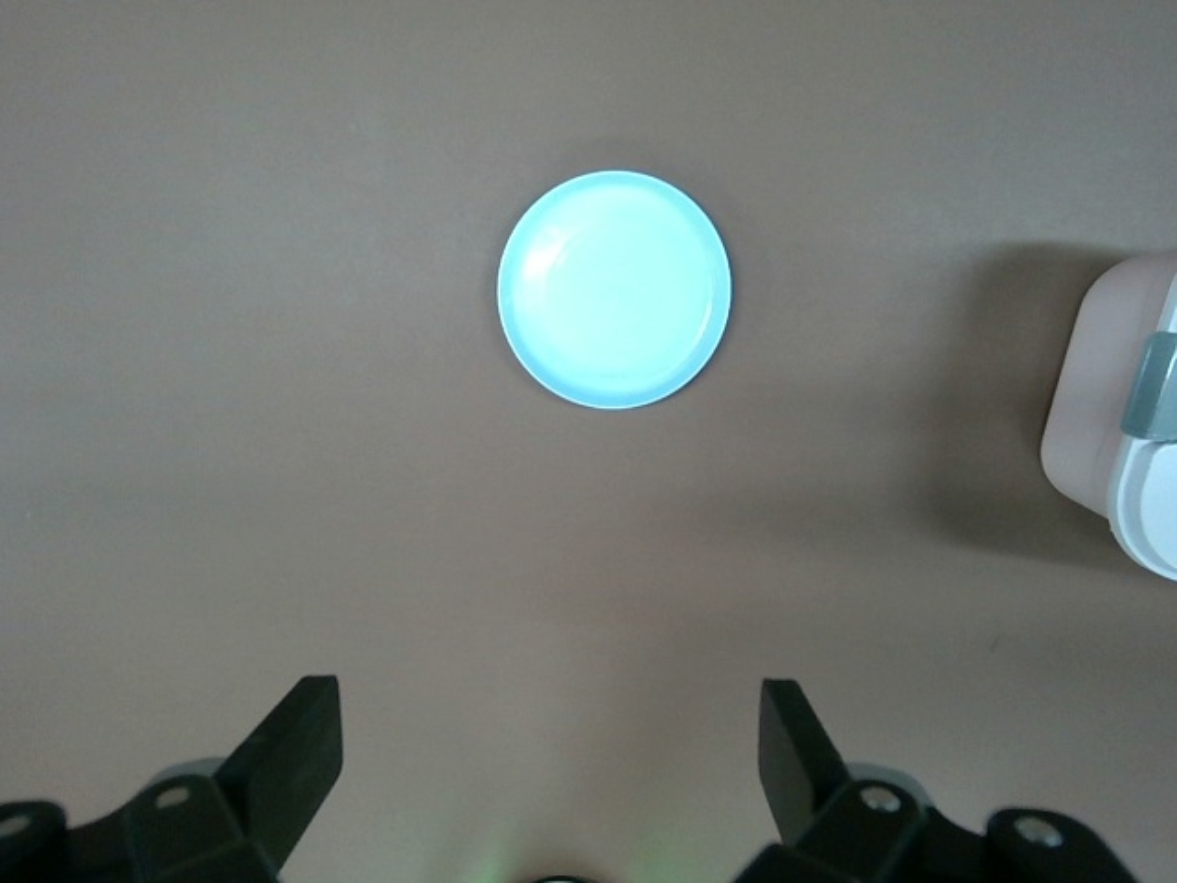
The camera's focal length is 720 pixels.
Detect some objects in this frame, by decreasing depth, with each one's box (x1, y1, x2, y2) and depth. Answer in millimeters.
light blue plate: [498, 171, 732, 408], 573 mm
white plastic food container: [1041, 252, 1177, 579], 472 mm

